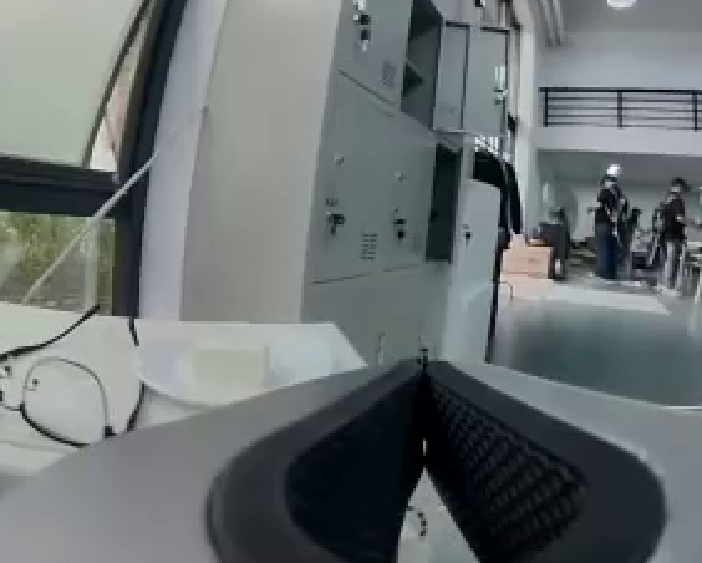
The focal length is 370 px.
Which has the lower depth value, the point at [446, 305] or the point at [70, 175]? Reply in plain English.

That would be the point at [70, 175].

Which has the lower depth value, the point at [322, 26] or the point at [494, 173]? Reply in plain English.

That would be the point at [322, 26].

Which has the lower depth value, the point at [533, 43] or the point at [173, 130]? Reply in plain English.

That would be the point at [173, 130].

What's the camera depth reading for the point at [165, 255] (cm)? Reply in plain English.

I'd say 103.8cm.

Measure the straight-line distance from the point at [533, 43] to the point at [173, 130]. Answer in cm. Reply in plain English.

That's roughly 603.6cm.

